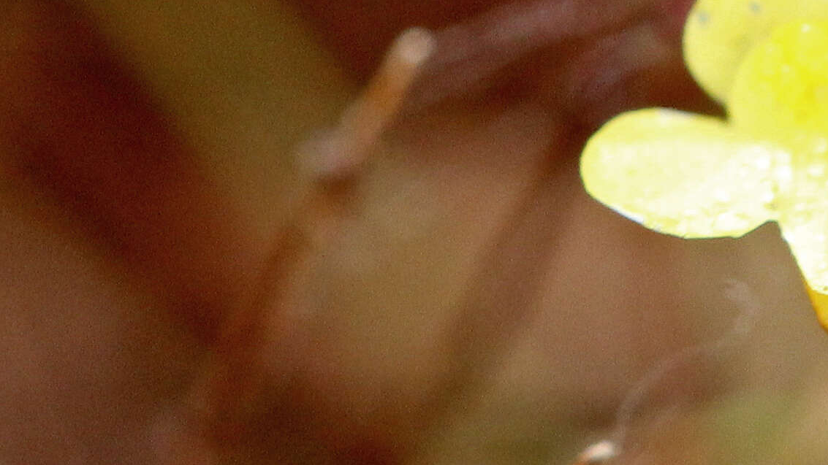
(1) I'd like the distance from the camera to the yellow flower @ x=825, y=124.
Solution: It's 0.048 meters away.
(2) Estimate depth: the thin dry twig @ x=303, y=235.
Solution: 0.059 meters, roughly.
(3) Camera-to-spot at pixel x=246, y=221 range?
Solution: 0.077 meters, roughly.
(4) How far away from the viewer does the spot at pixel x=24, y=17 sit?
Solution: Somewhere near 0.079 meters.
